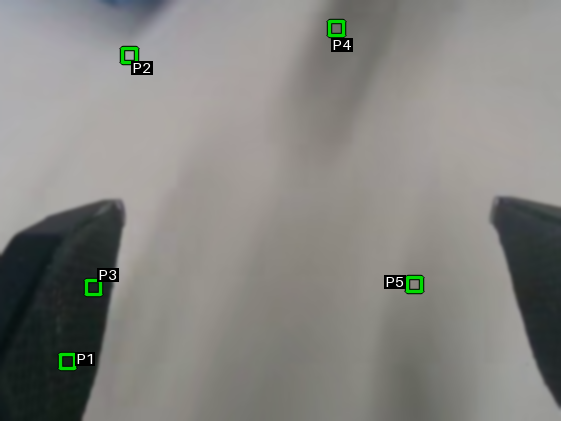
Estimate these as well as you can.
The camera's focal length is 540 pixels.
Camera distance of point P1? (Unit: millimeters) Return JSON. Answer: {"result_mm": 75}
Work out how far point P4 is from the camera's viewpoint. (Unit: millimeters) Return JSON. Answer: {"result_mm": 193}
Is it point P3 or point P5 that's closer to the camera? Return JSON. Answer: {"result": "point P3"}
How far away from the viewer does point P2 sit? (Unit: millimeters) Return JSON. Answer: {"result_mm": 188}
